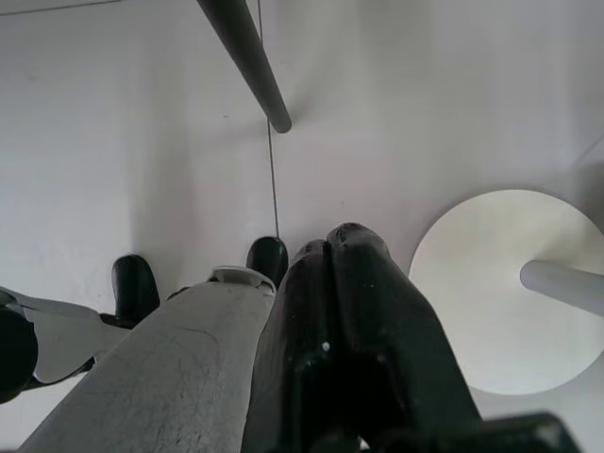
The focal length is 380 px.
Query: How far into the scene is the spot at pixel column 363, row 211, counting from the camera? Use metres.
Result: about 0.631 metres
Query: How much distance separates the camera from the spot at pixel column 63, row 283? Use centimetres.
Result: about 64.0 centimetres
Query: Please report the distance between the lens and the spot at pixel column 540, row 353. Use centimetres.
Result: about 60.0 centimetres
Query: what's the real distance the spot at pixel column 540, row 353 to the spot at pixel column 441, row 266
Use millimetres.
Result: about 209 millimetres
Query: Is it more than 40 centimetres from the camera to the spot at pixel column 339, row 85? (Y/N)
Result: Y
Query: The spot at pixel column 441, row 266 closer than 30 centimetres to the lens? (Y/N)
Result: N
